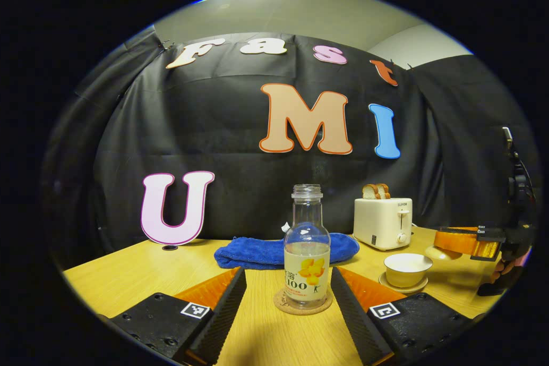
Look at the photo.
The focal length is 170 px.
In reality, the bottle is 52mm wide.
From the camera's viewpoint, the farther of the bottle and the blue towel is the blue towel.
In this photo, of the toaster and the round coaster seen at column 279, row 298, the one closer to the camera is the round coaster.
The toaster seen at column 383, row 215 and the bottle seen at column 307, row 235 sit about 312mm from each other.
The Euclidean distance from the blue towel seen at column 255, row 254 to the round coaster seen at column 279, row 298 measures 153mm.
